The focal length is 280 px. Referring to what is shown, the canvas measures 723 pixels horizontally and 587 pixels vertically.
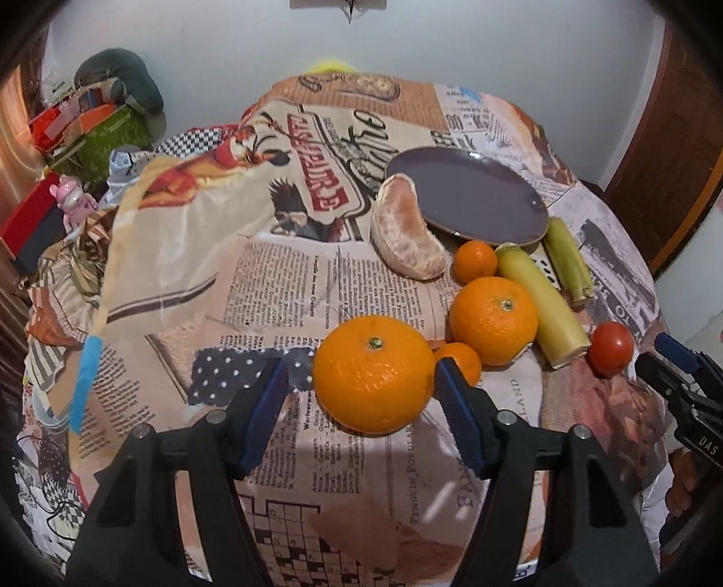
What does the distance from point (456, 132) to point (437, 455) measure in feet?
1.730

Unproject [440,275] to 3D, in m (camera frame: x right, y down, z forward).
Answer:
(0.066, -0.013, 0.228)

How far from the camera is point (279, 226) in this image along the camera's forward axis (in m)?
0.241

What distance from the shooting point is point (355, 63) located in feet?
3.155

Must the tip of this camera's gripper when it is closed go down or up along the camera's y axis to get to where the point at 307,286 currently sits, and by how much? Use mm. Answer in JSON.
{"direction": "up", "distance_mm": 38}

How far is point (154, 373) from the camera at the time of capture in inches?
6.86

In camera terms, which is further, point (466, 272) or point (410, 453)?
point (466, 272)

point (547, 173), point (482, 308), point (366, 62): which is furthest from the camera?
point (366, 62)

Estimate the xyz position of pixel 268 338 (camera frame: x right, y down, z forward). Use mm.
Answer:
(-63, 32, 178)

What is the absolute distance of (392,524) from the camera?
109 mm

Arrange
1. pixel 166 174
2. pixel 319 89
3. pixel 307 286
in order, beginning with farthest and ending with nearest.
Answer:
pixel 319 89 > pixel 166 174 > pixel 307 286

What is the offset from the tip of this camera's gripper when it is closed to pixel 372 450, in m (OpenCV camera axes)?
(0.006, 0.057, 0.010)

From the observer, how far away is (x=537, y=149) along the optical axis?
415mm

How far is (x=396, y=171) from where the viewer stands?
11.44 inches

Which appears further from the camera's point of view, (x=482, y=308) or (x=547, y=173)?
(x=547, y=173)

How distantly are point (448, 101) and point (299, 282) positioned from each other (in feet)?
1.851

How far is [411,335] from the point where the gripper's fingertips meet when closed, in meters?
0.031

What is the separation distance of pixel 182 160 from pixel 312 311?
257 millimetres

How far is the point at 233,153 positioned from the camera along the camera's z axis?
10.52 inches

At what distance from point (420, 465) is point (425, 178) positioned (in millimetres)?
288

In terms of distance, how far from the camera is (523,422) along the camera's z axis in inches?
2.67

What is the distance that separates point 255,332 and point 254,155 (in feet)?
0.748

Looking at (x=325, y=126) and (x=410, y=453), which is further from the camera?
(x=325, y=126)

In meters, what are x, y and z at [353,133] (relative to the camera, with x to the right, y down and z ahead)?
(-0.014, -0.253, 0.396)

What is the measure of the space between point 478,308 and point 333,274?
0.365 feet

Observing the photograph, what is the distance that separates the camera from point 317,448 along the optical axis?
0.141m

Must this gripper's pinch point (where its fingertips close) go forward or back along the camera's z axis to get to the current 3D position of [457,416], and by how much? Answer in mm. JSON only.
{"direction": "back", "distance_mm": 45}
